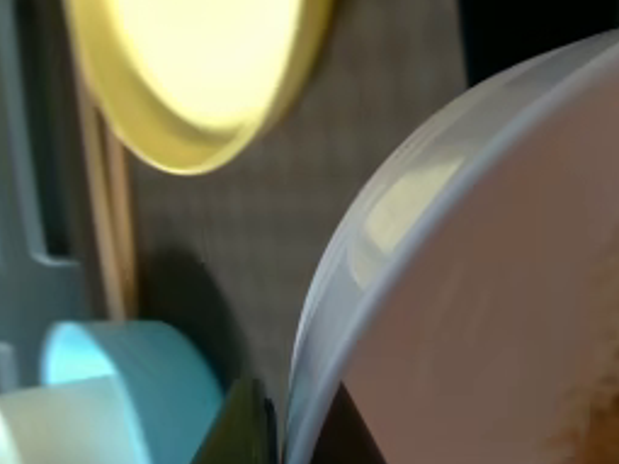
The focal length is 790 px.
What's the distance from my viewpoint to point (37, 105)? Its depth is about 0.409 m.
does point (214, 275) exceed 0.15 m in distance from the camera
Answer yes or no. yes
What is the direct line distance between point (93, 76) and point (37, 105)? approx 0.080 m
